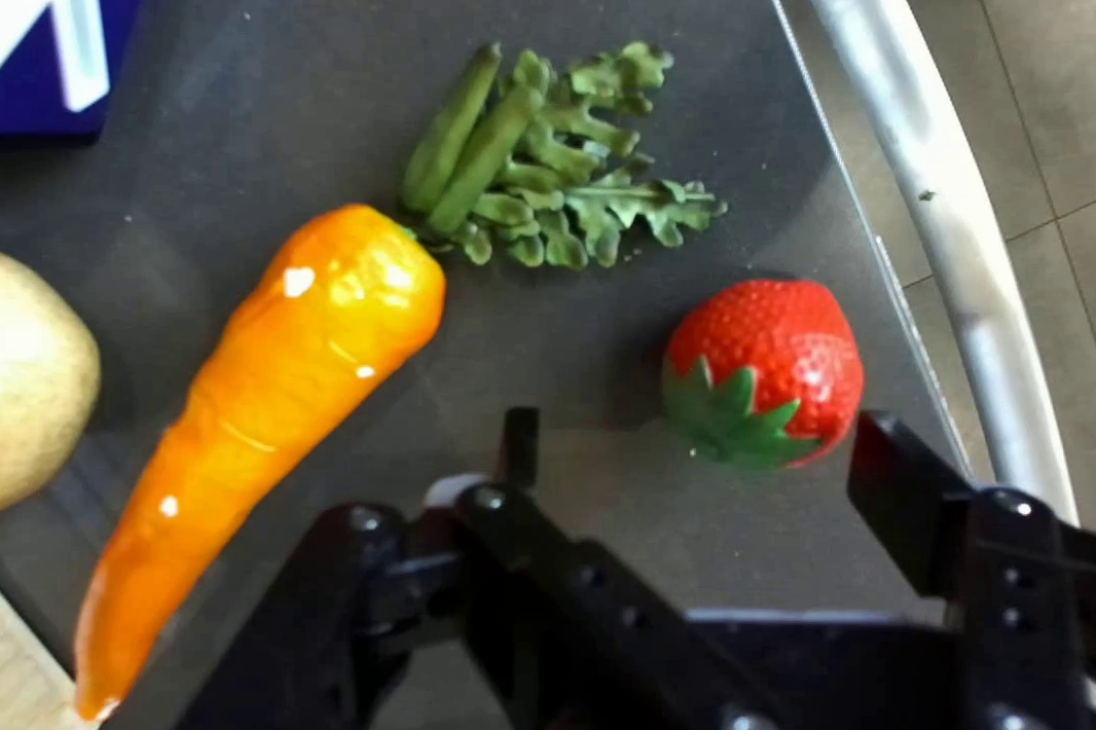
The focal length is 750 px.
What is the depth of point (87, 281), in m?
0.209
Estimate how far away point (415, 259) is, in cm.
17.3
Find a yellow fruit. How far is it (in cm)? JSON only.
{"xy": [0, 342], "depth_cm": 17.0}
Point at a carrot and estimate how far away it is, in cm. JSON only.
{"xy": [338, 317], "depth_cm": 16.6}
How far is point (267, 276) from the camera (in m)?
0.173
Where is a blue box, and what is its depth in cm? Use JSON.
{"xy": [13, 60], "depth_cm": 14.8}
